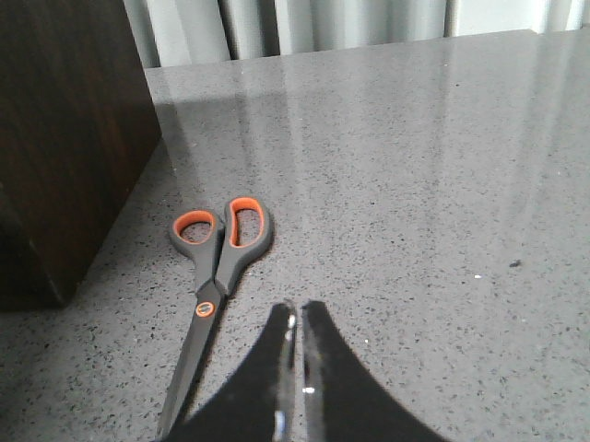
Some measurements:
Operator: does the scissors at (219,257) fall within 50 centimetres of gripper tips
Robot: yes
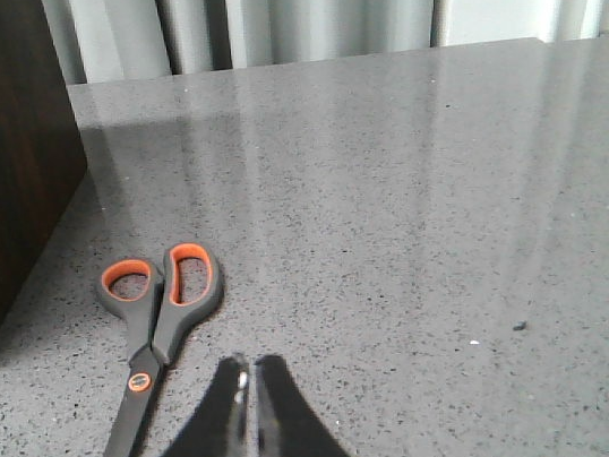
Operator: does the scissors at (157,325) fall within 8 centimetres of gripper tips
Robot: no
